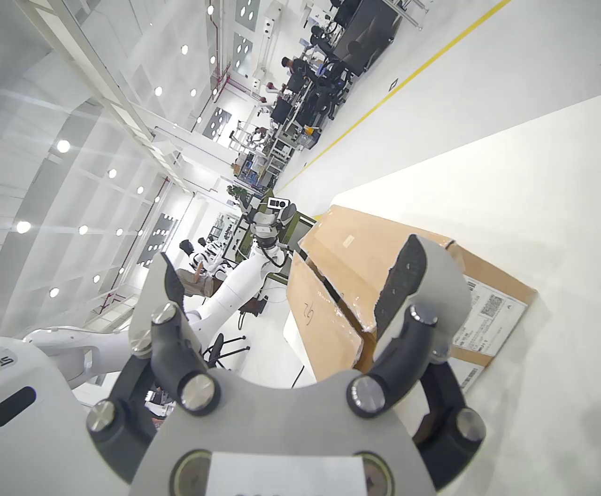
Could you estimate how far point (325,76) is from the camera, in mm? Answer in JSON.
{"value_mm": 4117}
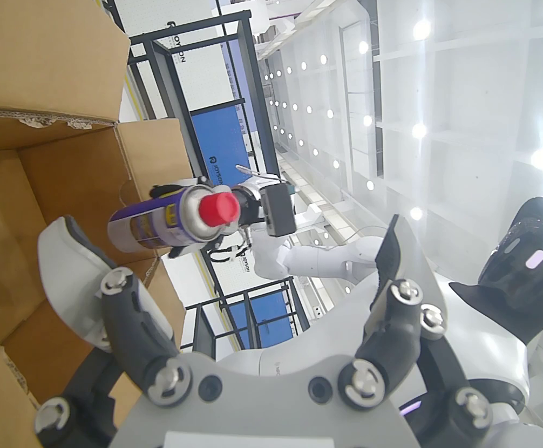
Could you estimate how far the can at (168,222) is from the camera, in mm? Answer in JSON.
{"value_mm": 264}
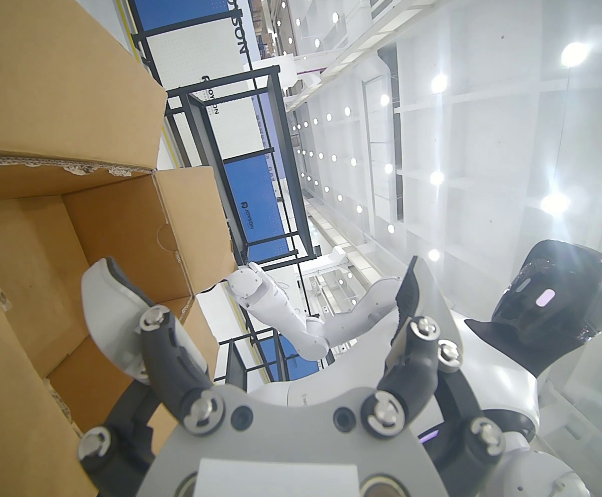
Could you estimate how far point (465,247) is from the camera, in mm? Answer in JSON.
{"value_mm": 5042}
